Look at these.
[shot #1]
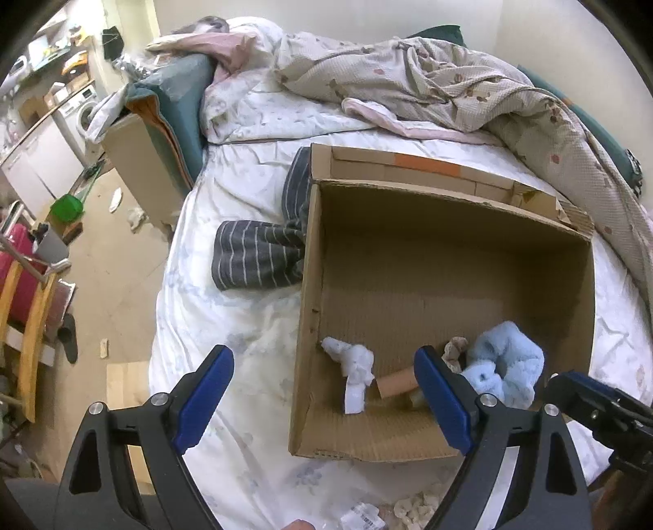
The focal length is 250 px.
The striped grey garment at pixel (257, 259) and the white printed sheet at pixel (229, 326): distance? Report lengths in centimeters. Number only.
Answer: 8.4
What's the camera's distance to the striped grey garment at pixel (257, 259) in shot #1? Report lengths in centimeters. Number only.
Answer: 28.4
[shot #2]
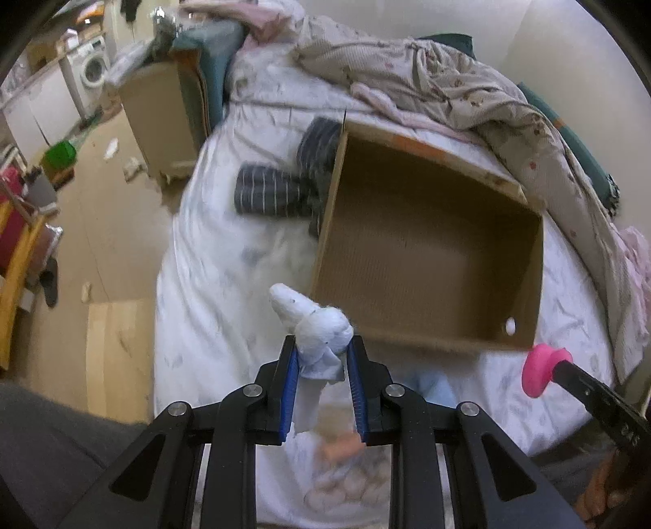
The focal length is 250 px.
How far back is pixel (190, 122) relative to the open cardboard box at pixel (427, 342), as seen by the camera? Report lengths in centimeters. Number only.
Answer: 21.9
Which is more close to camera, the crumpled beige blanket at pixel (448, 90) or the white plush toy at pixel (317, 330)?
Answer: white plush toy
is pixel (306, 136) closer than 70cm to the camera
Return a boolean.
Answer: true
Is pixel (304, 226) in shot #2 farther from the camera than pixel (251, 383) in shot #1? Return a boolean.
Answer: true
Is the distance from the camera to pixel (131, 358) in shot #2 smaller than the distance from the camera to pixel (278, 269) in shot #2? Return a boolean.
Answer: false
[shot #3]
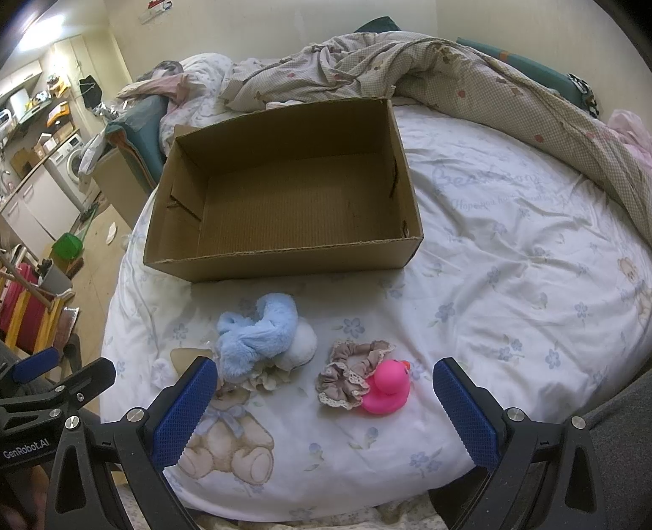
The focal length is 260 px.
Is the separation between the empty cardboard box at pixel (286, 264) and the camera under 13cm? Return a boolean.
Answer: false
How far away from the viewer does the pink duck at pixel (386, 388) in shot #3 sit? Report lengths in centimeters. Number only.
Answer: 18.3
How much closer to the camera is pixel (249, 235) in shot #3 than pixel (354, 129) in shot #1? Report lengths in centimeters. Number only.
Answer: 16.4
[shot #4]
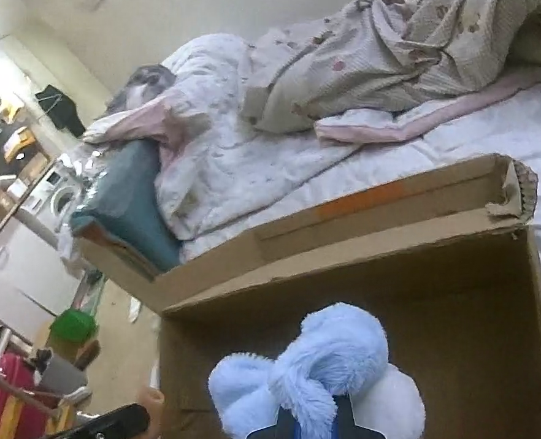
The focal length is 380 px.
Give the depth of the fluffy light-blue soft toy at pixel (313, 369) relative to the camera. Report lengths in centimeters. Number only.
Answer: 11.5
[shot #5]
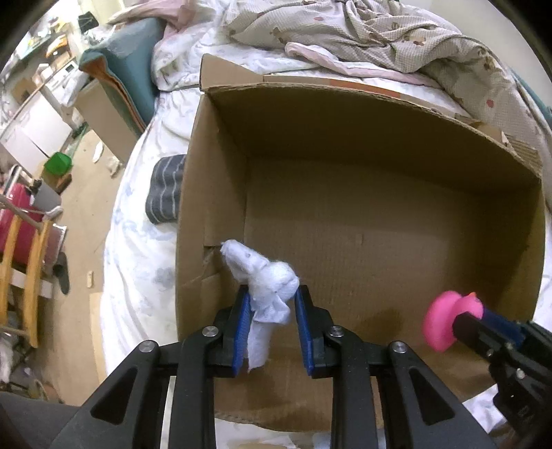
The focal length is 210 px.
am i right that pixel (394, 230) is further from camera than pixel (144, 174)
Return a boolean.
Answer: false
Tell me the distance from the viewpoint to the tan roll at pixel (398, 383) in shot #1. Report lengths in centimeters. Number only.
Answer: 22.4
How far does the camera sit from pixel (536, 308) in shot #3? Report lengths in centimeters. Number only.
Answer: 22.1
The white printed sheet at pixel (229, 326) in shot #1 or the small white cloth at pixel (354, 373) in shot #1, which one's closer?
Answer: small white cloth
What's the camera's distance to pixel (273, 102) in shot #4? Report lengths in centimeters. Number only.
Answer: 78.5
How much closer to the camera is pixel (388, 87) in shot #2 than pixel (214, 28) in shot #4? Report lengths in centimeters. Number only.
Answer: 99.4
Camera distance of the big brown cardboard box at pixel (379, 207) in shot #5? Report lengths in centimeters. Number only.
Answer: 17.6
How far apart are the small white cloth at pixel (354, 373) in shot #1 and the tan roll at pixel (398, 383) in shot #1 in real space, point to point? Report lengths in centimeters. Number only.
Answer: 5.2
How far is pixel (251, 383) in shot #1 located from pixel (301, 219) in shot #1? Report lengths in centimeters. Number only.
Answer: 19.5
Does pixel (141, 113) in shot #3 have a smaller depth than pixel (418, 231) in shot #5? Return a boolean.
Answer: false
